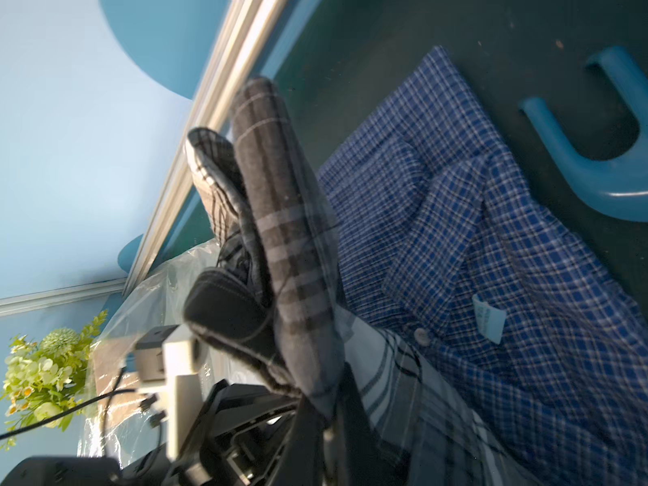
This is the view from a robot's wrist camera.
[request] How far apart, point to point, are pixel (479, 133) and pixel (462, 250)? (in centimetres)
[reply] 6.7 cm
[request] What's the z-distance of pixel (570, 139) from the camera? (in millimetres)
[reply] 153 mm
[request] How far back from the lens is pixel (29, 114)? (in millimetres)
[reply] 279 mm
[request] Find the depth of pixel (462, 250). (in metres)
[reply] 0.172 m
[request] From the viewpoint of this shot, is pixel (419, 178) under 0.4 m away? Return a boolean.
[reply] True
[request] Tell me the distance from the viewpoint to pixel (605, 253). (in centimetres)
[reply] 14.9 cm
